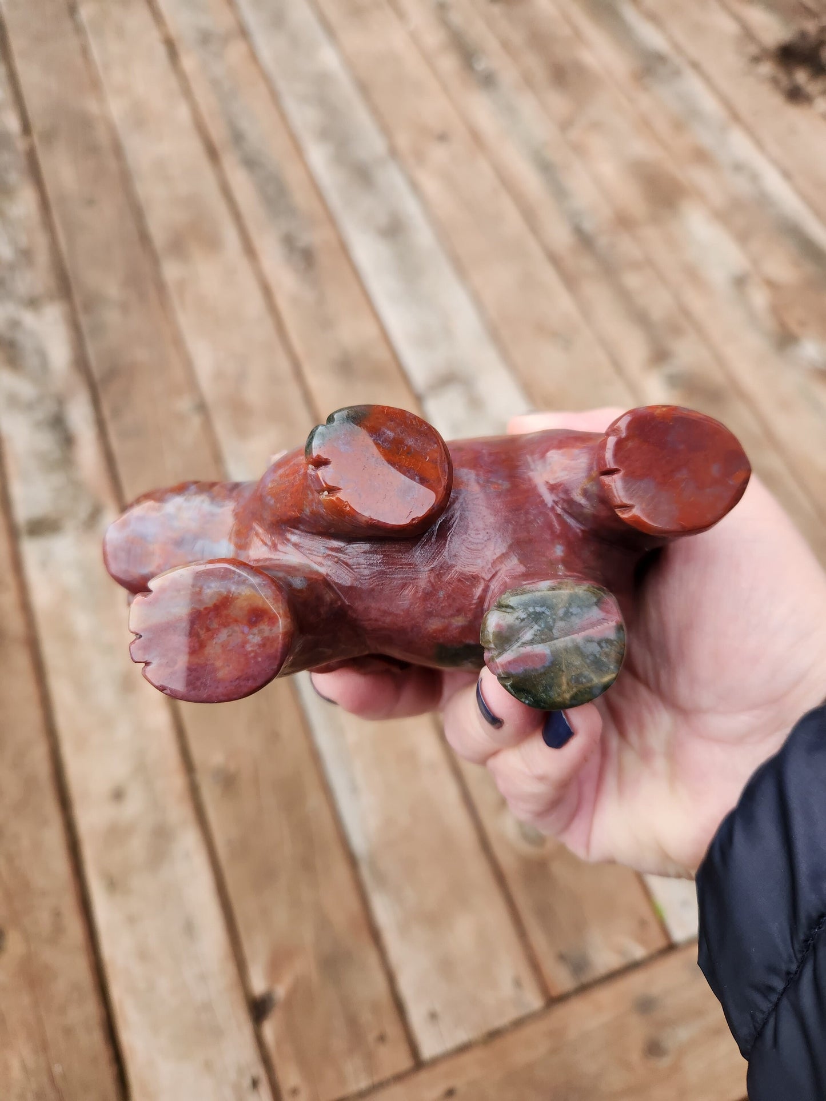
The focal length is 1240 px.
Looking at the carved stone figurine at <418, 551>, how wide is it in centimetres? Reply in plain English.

I'd say 4.8cm.

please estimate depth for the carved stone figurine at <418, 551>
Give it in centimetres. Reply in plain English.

Around 23.6cm.

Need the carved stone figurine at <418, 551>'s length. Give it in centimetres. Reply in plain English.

Estimated 11.5cm.

